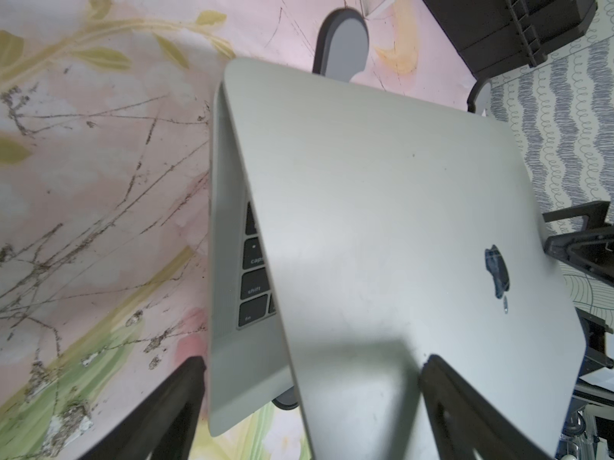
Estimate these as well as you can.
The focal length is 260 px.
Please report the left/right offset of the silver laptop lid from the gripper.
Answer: Measured sideways from the fingers, the position of the silver laptop lid is 3.4 cm right.
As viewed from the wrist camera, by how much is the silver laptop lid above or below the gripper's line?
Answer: Viewed through the wrist-mounted camera, the silver laptop lid is displaced vertically from the gripper's boresight by 5.1 cm up.
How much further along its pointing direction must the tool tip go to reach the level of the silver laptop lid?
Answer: In the gripper's forward direction, the gap from the tips to the silver laptop lid measures 5.0 cm.
